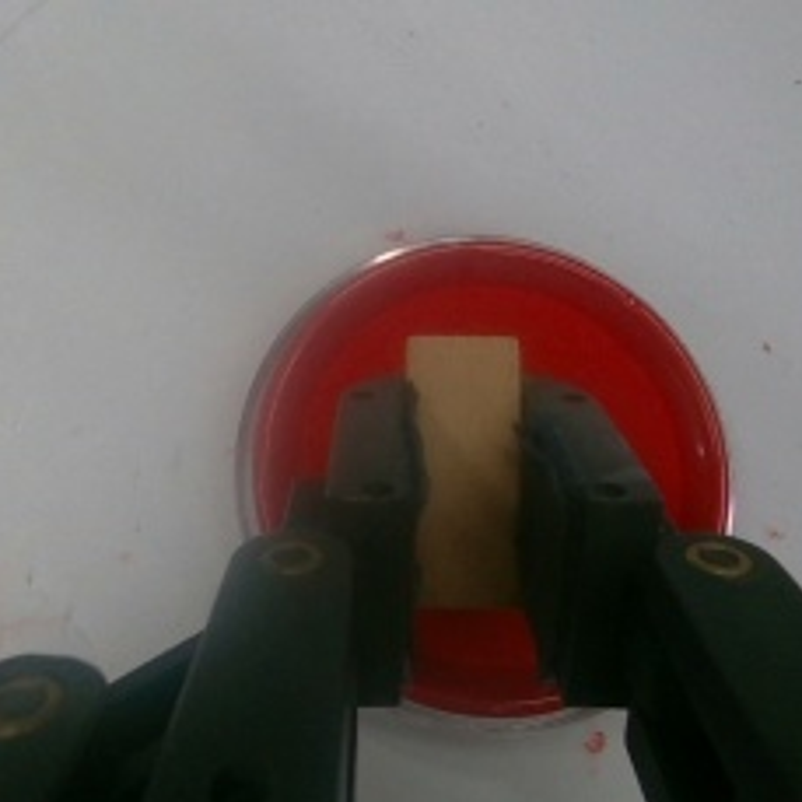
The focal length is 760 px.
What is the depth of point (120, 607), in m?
0.122
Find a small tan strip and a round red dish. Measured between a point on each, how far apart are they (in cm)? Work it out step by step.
Small tan strip: at (464, 411), depth ≈ 10.0 cm
Round red dish: at (471, 292), depth ≈ 12.7 cm
Difference across the image ≈ 2.1 cm
Depth difference = 12.7 − 10.0 = 2.7 cm
Straight-line distance = √(difference across the image² + depth difference²) = √(2.1² + 2.7²) = 3.4 cm
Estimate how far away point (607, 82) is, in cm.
15.6
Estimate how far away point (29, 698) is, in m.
0.061
